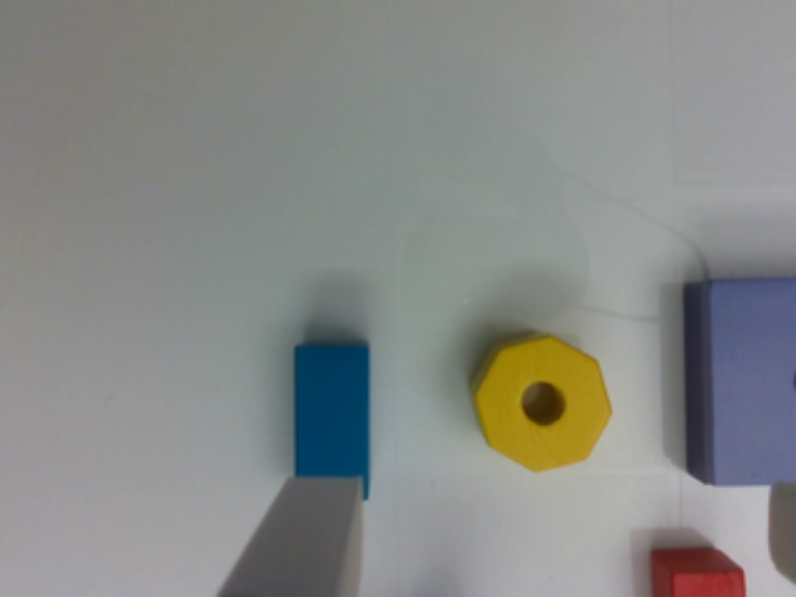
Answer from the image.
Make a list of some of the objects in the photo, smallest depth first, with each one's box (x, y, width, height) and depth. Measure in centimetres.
- blue rectangular block: [684, 279, 112, 206]; 29.1 cm
- red cube: [652, 547, 94, 50]; 29.5 cm
- blue rectangular block: [296, 343, 72, 154]; 29.7 cm
- yellow heptagonal nut: [473, 336, 139, 137]; 30.9 cm

